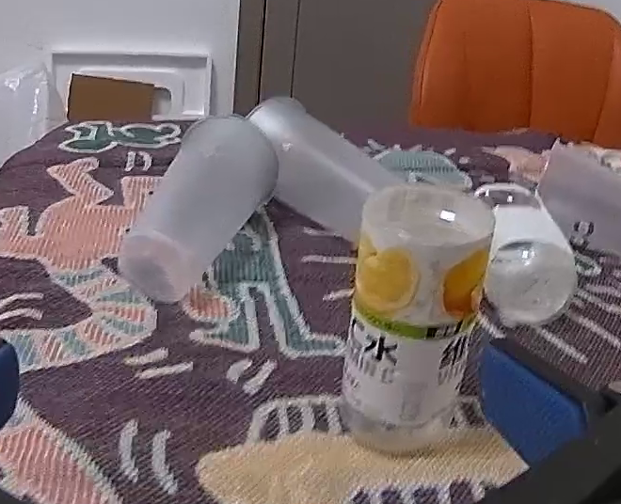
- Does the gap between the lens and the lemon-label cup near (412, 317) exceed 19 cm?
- Yes.
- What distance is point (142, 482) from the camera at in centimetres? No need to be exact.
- 30 cm.
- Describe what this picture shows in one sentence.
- Several plastic cups, one standing with a fruit label and others lying on their sides, are on a table with a patterned cloth, with a chair behind it.
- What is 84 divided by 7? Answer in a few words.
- It is 12.
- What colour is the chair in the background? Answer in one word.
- Orange
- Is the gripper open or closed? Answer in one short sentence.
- The gripper is open.
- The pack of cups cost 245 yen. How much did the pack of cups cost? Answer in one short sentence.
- The pack of cups cost 245 yen.
